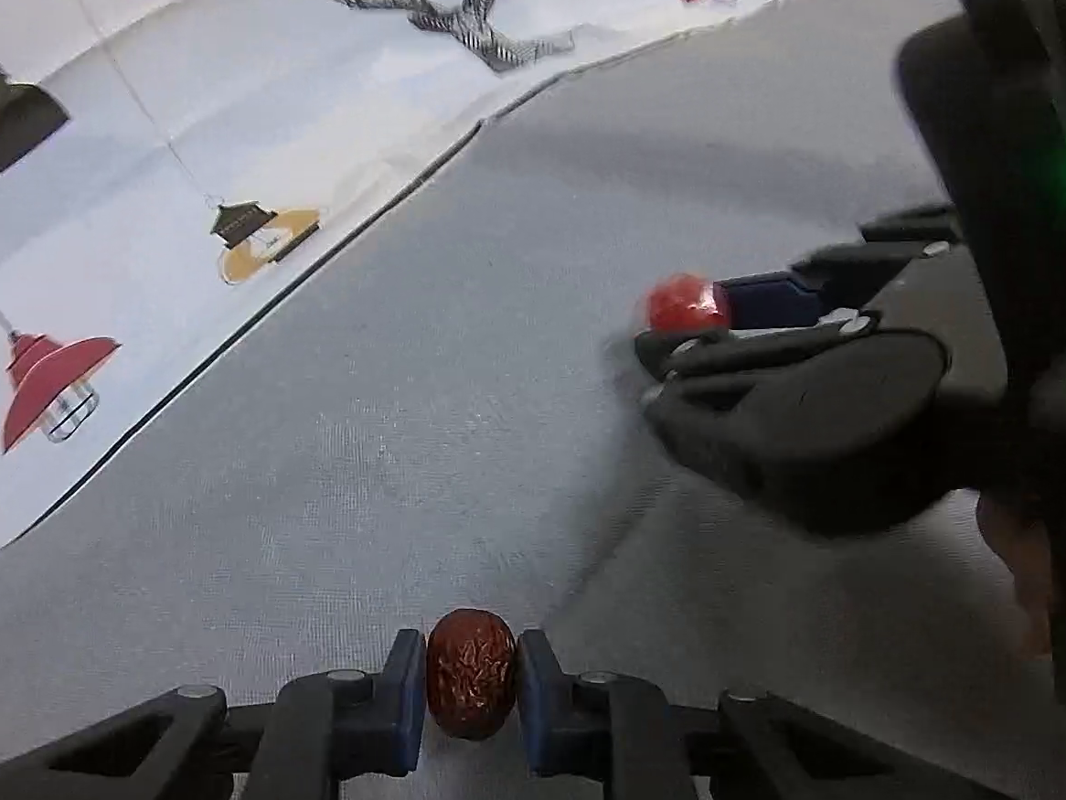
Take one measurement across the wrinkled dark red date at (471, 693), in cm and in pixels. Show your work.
Actual size: about 2.9 cm
Edges: (471, 609), (471, 739)
Apparent size = 739 - 609 = 130 px
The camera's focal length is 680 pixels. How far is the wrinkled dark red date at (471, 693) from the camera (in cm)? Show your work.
Depth = focal length * actual size / apparent size = 680 * 2.9 / 130 = 15.2 cm
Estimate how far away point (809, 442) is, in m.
0.105
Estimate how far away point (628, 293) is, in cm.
25.4
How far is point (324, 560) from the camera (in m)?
0.212
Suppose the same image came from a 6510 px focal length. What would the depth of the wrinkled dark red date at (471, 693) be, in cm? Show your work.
Depth = focal length * actual size / apparent size = 6510 * 2.9 / 130 = 145.2 cm
